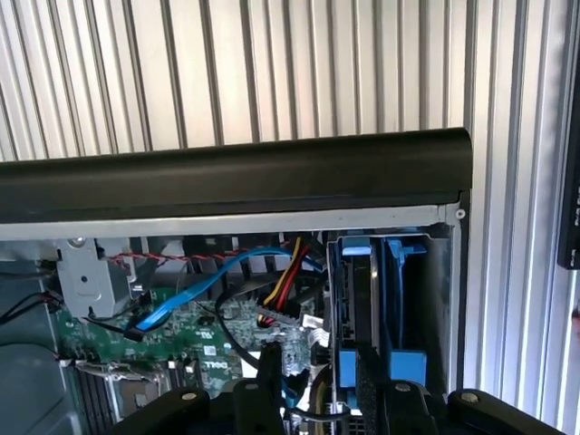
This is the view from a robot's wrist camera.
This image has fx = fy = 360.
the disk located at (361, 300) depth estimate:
0.223 m
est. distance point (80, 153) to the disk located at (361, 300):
0.351 m
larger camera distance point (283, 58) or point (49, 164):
Point (283, 58)
